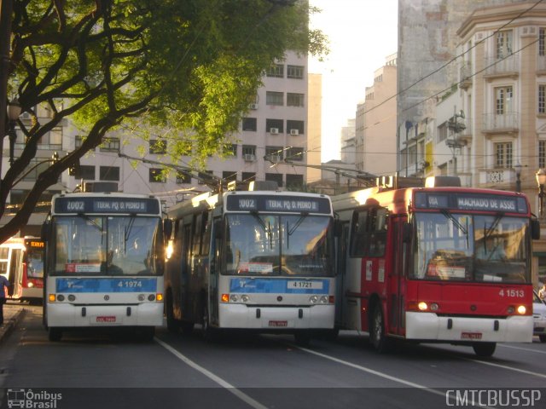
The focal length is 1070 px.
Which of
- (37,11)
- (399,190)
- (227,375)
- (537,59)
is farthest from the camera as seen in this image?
(537,59)

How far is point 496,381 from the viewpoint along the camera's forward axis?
1582 centimetres

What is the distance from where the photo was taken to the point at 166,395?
525 inches

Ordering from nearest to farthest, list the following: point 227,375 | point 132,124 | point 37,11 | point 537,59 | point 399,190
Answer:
point 227,375 < point 399,190 < point 37,11 < point 132,124 < point 537,59

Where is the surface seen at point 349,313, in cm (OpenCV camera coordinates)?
(162, 231, 2278)

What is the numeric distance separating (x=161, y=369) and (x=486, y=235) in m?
6.49

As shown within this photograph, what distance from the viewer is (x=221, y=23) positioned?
22.9 metres

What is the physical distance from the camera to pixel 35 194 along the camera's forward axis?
29.2 m

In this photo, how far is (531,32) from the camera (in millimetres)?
53812

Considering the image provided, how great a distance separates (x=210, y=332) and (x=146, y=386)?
26.3ft

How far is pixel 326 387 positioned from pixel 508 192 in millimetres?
6939

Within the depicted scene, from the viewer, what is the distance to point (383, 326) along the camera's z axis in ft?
66.4

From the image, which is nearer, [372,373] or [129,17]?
[372,373]

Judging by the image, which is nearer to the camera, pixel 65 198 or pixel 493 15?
pixel 65 198

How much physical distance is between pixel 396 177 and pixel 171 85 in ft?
20.4

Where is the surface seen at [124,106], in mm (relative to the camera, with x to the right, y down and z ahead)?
(-4403, -2931, 31953)

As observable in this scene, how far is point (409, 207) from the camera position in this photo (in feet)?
63.4

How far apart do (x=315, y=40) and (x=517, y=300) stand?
42.9 feet

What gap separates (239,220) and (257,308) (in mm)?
1823

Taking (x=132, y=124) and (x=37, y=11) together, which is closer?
(x=37, y=11)

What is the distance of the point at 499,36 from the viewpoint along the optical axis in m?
55.7

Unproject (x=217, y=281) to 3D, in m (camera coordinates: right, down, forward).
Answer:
(-1.09, 1.53, 21.27)

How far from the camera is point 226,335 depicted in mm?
25375
